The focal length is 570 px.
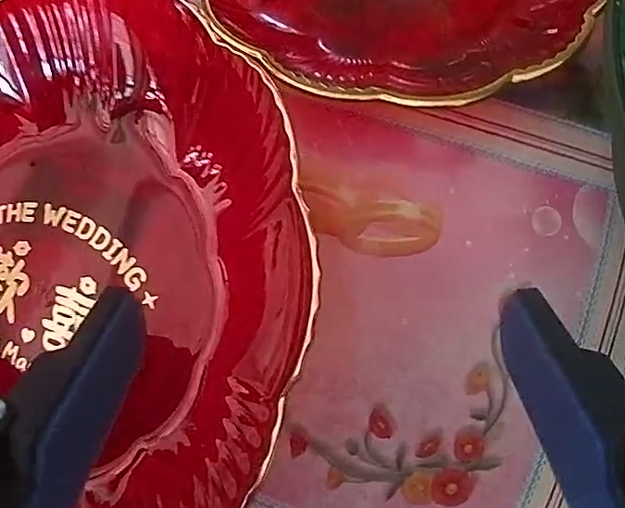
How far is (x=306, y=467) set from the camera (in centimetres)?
16.2

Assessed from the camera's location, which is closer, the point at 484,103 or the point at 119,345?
the point at 119,345

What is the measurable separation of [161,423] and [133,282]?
4.7cm

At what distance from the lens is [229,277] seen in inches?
6.81

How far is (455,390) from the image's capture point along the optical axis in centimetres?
16.2

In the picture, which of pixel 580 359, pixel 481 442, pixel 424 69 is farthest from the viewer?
pixel 424 69

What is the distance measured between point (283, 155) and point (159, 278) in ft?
0.225

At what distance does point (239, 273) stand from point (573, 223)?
4.11 inches

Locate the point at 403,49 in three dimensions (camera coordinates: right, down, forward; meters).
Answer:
(0.032, -0.071, 0.188)

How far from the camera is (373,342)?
0.553ft

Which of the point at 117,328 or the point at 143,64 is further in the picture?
the point at 143,64

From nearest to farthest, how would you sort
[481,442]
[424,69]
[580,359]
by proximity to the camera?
1. [580,359]
2. [481,442]
3. [424,69]

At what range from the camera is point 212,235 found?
0.179 metres

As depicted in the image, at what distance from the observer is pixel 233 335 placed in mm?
166

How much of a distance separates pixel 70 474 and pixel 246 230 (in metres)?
0.091

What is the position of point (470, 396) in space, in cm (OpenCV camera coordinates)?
(4.6, 4.3, 16.1)

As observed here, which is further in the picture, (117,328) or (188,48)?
(188,48)

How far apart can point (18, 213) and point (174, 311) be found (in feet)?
0.248

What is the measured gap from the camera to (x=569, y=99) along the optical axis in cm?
17.7

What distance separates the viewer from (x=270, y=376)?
0.129 metres

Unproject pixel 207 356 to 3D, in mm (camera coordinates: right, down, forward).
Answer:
(-32, 32, 172)

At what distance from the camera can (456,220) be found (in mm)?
174

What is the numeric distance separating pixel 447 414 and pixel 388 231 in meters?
0.059
